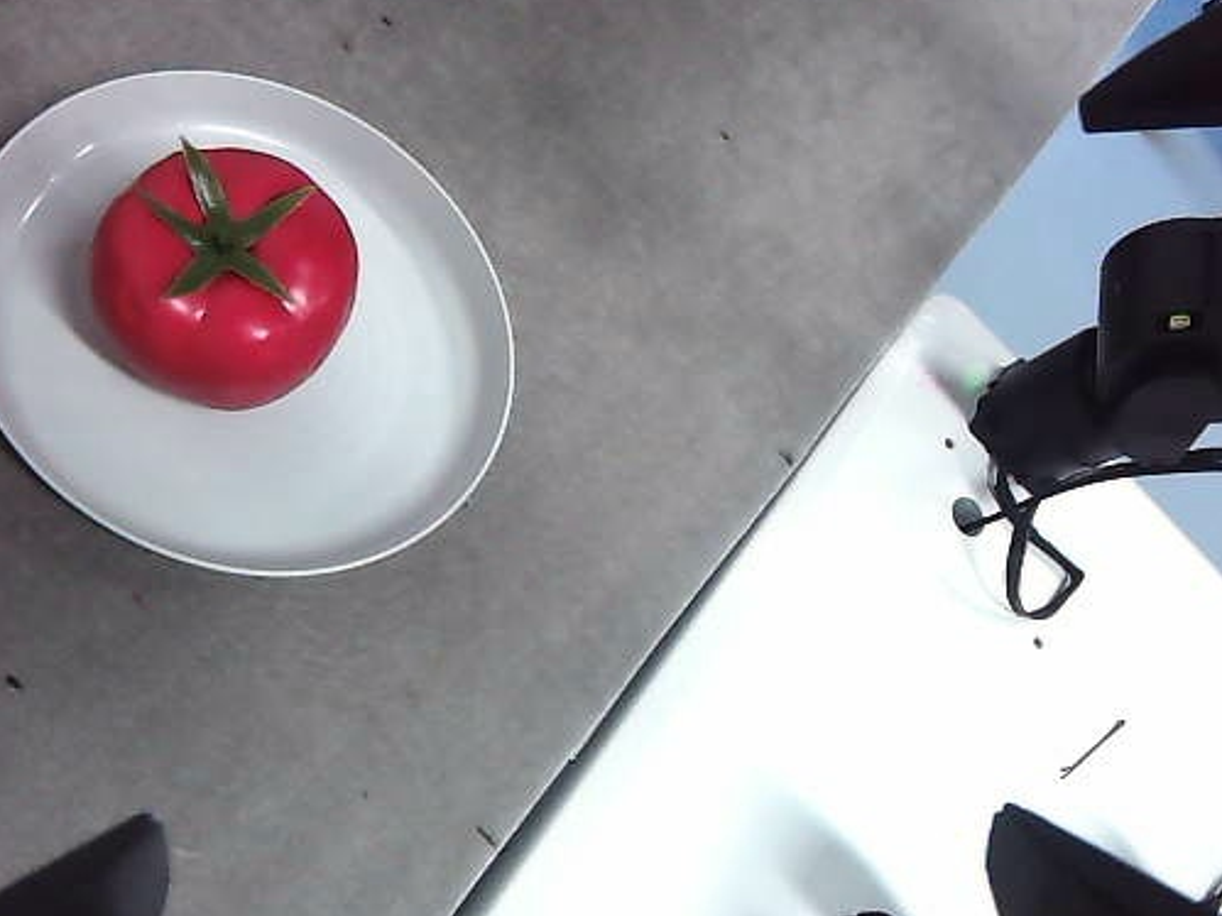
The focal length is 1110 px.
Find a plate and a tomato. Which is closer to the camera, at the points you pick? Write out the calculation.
Plate: pixel (314, 483), depth ~ 39.2 cm
Tomato: pixel (224, 258), depth ~ 34.2 cm
Compare the depths: 34.2 < 39.2
Closer to the camera: tomato
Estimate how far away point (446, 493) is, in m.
0.406
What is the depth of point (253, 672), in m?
0.369
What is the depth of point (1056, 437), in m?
0.510
